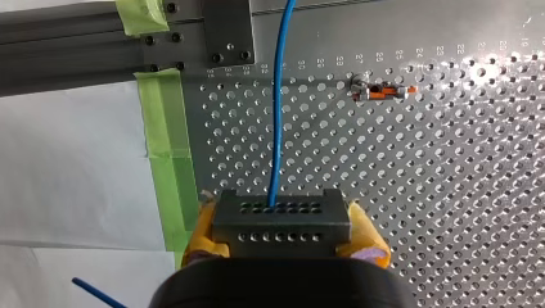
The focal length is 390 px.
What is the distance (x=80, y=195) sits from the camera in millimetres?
478

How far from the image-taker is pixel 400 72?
40.1 centimetres

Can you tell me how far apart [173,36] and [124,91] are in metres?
0.084

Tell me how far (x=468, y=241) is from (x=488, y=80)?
17.8cm

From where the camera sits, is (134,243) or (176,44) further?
(134,243)

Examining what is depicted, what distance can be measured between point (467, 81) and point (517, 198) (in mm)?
141

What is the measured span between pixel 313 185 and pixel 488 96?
8.03 inches

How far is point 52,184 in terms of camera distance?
0.480 m

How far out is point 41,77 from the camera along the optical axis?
1.480 feet

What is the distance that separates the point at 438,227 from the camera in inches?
17.16

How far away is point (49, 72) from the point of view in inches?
17.66

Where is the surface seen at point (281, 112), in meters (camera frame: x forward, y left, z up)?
(0.424, -0.009, 0.058)

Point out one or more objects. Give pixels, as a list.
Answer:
- blue cable [277,116]
- connector [280,211]

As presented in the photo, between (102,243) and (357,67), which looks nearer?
(357,67)

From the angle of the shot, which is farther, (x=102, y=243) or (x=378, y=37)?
(x=102, y=243)

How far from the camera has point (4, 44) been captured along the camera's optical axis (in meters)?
0.446

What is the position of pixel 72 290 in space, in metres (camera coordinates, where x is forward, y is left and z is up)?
(0.518, 0.269, -0.168)

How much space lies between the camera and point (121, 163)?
459 millimetres
